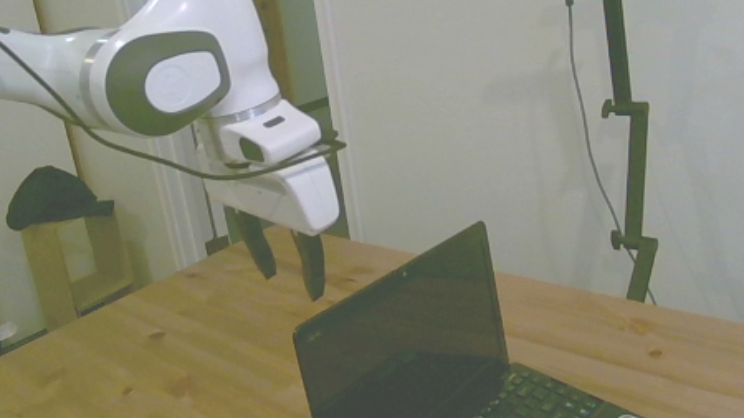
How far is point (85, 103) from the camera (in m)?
0.559
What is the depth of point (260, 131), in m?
0.606
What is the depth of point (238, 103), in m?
0.609
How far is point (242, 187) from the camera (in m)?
0.683
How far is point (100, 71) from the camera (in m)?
0.529
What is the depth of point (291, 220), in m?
0.637
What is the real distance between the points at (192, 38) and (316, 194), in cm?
17.8
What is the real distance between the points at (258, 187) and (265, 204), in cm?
1.8
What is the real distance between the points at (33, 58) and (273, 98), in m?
0.213
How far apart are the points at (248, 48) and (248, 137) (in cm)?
8.2
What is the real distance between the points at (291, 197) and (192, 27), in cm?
17.9
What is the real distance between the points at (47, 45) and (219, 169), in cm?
21.0
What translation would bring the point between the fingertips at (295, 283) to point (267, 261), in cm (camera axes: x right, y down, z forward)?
-3.5, -2.1, 1.9
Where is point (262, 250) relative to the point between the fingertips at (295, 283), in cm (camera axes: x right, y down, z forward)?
-3.9, -3.5, 1.3
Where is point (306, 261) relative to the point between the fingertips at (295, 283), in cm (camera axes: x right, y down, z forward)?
2.0, -3.5, -6.5
